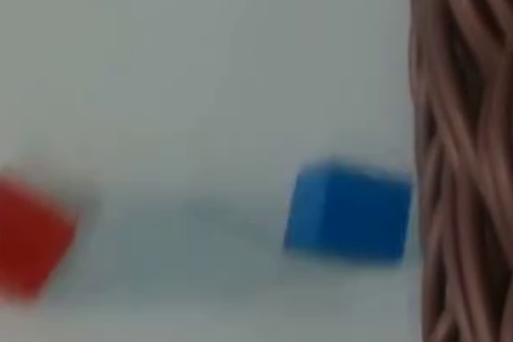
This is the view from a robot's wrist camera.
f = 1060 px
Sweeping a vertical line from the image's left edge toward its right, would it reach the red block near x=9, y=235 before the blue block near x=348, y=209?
Yes
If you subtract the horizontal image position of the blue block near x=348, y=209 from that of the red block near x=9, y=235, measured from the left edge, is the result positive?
No
